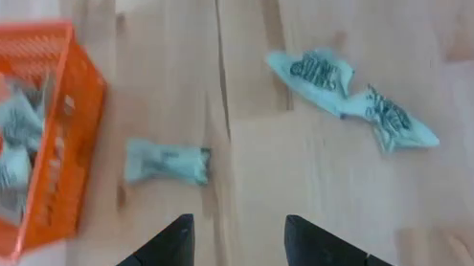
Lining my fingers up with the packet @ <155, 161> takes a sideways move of 0.049m to the left.
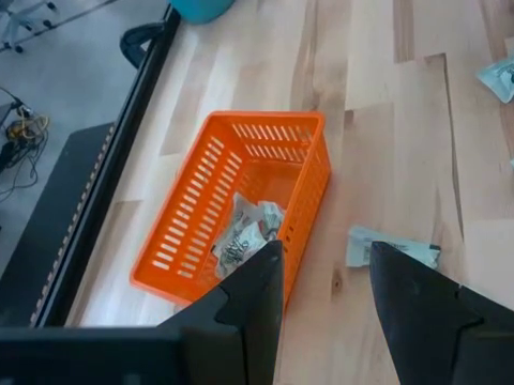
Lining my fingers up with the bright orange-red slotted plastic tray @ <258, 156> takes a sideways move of 0.045m to the left.
